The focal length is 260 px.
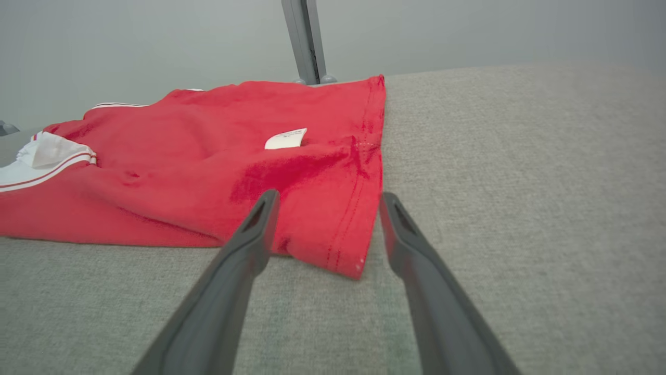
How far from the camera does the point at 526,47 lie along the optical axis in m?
0.492

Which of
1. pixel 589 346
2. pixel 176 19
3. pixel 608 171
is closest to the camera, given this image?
pixel 589 346

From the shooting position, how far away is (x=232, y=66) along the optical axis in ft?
1.855

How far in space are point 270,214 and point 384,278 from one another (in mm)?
70

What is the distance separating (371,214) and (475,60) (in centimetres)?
54.0

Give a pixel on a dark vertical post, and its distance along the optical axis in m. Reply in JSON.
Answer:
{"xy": [307, 38], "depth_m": 0.525}

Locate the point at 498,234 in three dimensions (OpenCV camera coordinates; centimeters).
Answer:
(9.0, 2.7, 13.4)

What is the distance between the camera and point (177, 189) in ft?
0.575

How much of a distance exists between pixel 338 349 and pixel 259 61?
0.584 m

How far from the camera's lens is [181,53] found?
55.2cm

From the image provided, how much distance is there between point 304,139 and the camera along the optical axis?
214mm

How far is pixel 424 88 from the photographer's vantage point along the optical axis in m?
0.260

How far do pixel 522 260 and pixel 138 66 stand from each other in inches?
30.57

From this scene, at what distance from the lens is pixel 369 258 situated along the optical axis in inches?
5.33

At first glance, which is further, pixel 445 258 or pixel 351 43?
pixel 351 43

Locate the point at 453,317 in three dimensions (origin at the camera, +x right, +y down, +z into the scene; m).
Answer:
(0.029, 0.032, 0.060)

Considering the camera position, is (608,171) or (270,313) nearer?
(270,313)

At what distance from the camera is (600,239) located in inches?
4.92
